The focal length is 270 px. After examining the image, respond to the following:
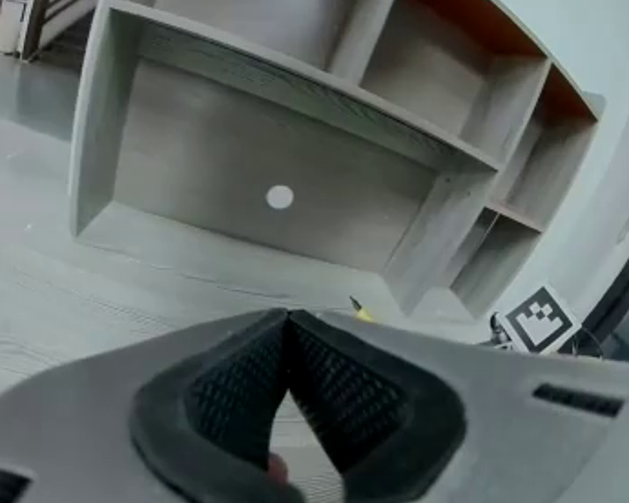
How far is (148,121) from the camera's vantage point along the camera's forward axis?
1.205 feet

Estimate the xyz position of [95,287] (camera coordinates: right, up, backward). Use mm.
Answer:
(-282, -62, -306)

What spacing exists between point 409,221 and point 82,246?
61.8cm

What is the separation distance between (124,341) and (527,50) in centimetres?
73.0

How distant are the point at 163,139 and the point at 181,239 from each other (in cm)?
18.0

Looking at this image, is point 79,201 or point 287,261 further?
point 287,261

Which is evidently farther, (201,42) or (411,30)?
(411,30)

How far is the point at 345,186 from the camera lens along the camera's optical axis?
521mm

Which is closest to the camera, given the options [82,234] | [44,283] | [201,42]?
[44,283]

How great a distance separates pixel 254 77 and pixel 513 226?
68.0 cm

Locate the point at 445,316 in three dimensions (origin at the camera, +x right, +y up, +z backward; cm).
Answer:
(30.7, -16.1, -63.9)

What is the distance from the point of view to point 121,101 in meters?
0.31

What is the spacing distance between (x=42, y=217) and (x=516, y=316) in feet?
2.11

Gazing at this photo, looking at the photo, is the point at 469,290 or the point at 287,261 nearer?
the point at 287,261

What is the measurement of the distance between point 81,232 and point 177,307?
202 mm

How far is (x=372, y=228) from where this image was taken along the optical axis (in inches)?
23.39

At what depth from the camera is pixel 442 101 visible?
1.482 ft

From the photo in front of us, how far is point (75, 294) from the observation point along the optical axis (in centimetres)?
28.2

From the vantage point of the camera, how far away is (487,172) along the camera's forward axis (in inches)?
17.05

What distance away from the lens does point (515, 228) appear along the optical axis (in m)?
0.61

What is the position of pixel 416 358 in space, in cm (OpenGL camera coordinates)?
(2.6, -2.8, -7.1)

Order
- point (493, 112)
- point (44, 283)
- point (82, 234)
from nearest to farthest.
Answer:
point (44, 283) → point (82, 234) → point (493, 112)

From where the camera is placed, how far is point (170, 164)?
0.42 metres
